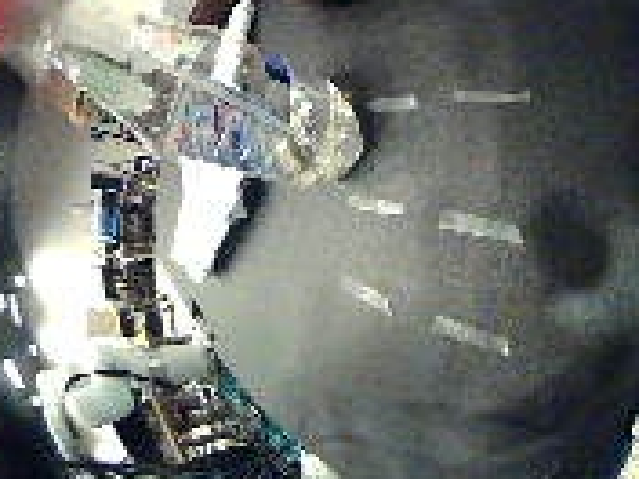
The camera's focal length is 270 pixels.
Q1. How far is it from the surface at x=626, y=96 over to the surface at x=517, y=223 (inches)?
A1. 3.6in

Q2. Let me know the depth of the surface at x=622, y=30. Measure in inches.
A2. 2.0in

Q3. Who is nearer to the camera, the surface at x=626, y=96 or the surface at x=339, y=208?
A3. the surface at x=626, y=96

Q4. What depth would a depth sensor at the camera report for the surface at x=637, y=45 (inches)?
A4. 1.8in

Q5. What distance is the surface at x=234, y=190 from the camera at (inches)?
A5. 11.4in

Q6. Taking depth into account, what's the distance between the surface at x=637, y=45 and the surface at x=339, y=208 (inches)?
A6. 9.0in

Q7. What depth does the camera see the surface at x=517, y=223 at (inches)?
A7. 4.5in

